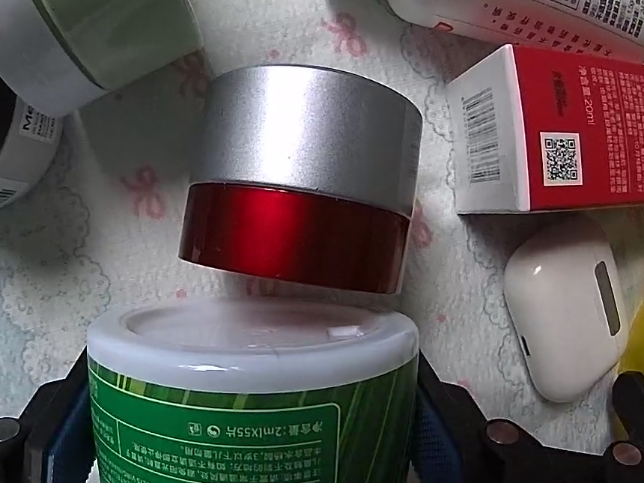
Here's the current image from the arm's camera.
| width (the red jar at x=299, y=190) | 1.8 inches |
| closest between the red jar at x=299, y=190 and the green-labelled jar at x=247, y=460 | the green-labelled jar |
